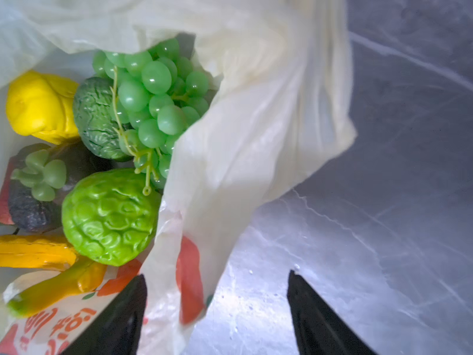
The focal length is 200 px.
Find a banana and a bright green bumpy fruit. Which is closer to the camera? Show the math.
Banana: pixel (23, 251), depth ≈ 18.5 cm
Bright green bumpy fruit: pixel (108, 218), depth ≈ 13.9 cm
Compare the depths: 13.9 < 18.5
Closer: bright green bumpy fruit
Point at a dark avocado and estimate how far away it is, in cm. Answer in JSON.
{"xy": [29, 209], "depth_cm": 17.8}
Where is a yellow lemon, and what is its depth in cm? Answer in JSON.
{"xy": [38, 107], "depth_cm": 16.4}
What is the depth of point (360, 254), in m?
0.138
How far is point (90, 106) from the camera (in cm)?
15.2
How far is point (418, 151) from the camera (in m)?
0.130
